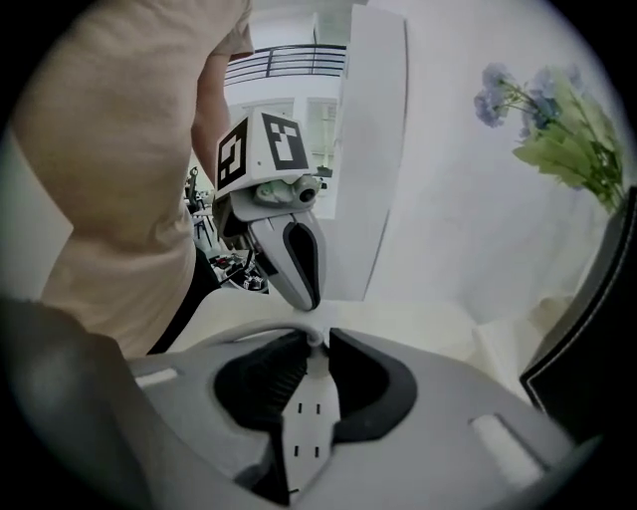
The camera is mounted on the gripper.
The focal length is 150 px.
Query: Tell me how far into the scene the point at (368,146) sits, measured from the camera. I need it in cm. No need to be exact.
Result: Roughly 55 cm from the viewpoint.
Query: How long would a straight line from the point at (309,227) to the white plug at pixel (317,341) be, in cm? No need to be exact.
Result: That's roughly 11 cm.
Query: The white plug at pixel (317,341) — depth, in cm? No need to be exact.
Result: Close to 10 cm.
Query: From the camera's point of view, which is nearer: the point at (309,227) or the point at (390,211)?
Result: It's the point at (309,227).
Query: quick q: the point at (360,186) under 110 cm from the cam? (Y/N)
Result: Y
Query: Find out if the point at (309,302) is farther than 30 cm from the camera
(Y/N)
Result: N
